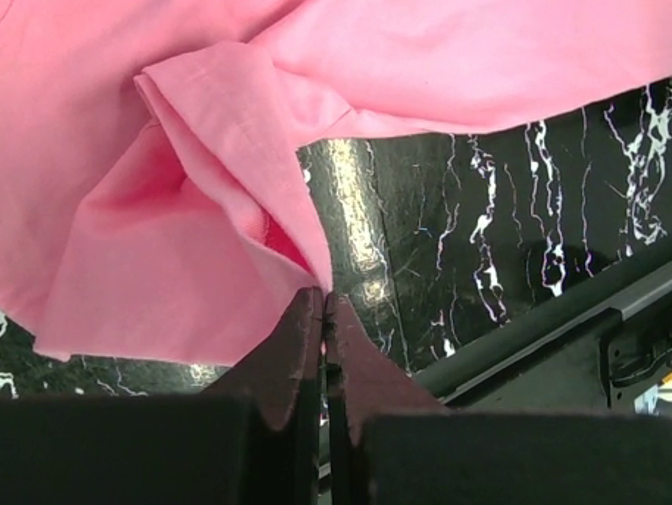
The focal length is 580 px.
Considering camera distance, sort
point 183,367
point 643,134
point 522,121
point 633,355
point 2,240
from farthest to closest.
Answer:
point 633,355 → point 643,134 → point 522,121 → point 183,367 → point 2,240

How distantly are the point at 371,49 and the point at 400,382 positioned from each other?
247 mm

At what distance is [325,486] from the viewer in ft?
0.34

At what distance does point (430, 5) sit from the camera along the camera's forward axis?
31.2 centimetres

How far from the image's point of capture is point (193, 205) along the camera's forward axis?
0.25 m

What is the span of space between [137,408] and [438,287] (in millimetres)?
341

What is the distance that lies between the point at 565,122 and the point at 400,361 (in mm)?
200

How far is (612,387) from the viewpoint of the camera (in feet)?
1.53

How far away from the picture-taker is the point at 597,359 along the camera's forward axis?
0.46m

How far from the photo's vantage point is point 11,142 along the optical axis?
0.756ft

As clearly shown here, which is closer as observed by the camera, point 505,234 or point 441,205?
point 441,205

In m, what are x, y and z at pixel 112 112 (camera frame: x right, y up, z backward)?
(-0.098, 0.061, -0.247)

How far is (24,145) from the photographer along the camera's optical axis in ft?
0.77

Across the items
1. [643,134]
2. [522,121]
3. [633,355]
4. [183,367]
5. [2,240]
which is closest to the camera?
[2,240]

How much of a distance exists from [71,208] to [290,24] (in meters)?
0.13

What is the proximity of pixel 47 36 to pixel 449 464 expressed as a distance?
0.822ft

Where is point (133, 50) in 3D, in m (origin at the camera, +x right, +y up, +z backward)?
(-0.088, 0.087, -0.244)

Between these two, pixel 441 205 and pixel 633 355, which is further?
pixel 633 355

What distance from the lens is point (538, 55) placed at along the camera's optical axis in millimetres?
361

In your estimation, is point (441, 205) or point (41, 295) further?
point (441, 205)

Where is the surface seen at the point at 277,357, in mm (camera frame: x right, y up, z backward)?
(-10, -18, -97)

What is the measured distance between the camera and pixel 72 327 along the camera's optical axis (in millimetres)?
235

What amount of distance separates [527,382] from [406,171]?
0.19 meters
